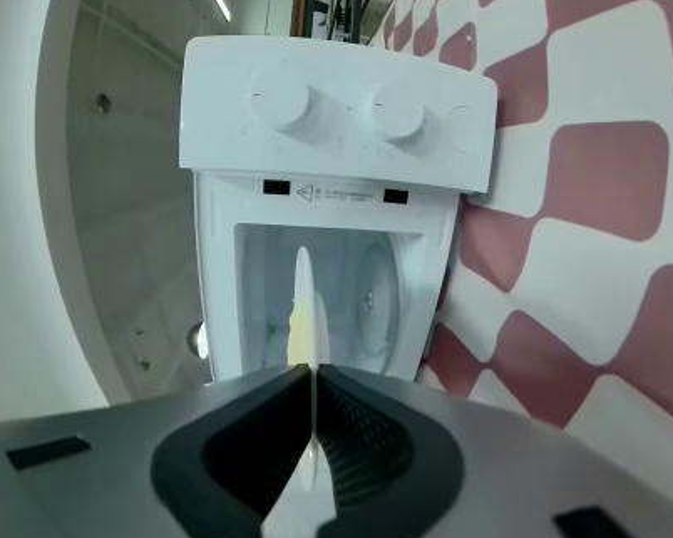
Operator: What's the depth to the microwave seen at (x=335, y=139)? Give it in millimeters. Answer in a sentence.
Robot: Measured from the camera, the microwave seen at (x=335, y=139) is 158 millimeters away.
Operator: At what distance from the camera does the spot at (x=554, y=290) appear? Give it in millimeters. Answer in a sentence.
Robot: The camera sees the spot at (x=554, y=290) at a depth of 144 millimeters.
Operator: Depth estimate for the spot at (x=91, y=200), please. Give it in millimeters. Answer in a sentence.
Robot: In camera coordinates, the spot at (x=91, y=200) has a depth of 1949 millimeters.
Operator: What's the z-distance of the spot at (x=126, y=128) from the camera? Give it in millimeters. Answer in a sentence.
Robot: Relative to the camera, the spot at (x=126, y=128) sits at a depth of 2245 millimeters.
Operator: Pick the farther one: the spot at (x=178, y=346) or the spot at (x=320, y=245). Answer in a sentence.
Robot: Between the spot at (x=178, y=346) and the spot at (x=320, y=245), the object deeper in the scene is the spot at (x=178, y=346).
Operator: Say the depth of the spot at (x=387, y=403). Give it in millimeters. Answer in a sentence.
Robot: From the lens, the spot at (x=387, y=403) is about 79 millimeters away.
